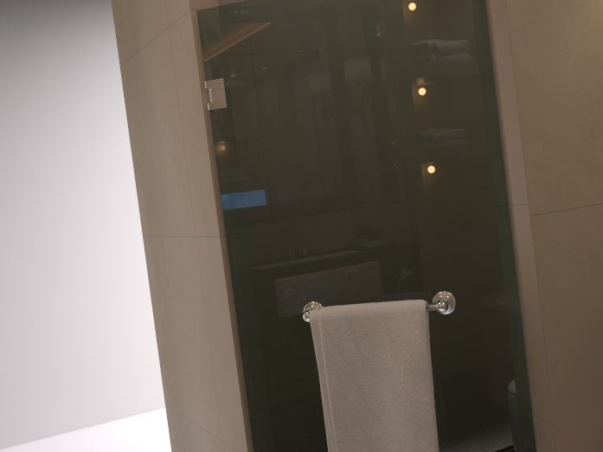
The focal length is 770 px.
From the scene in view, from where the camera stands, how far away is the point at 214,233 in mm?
2195

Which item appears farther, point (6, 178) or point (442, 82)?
point (442, 82)

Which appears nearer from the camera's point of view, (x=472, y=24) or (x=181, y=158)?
(x=181, y=158)

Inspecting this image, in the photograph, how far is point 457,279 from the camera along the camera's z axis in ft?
16.7

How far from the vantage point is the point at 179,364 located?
267 cm

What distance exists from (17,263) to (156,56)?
8.22 feet

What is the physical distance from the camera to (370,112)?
541 centimetres

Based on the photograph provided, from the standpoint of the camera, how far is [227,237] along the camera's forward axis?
518 centimetres

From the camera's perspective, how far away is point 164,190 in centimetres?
256

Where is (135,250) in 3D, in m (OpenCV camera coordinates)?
(-1.04, 0.15, 4.83)

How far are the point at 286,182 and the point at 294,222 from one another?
0.97ft

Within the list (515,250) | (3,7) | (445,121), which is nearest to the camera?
(515,250)

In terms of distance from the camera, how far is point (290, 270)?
539 centimetres

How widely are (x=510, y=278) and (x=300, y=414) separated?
1775 mm

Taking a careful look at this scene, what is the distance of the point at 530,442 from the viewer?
4.07 m

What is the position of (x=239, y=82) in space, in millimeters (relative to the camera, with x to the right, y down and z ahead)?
(-455, -1049, 5623)

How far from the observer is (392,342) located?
1930 mm

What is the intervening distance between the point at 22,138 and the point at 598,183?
355cm

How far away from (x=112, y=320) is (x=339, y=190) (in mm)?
1774

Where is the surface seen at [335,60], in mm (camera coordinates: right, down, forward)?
(243, -1191, 5496)

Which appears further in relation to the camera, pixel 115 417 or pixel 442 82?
pixel 442 82

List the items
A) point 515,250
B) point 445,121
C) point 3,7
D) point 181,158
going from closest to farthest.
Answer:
point 515,250, point 181,158, point 3,7, point 445,121

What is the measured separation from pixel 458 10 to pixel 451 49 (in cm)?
28
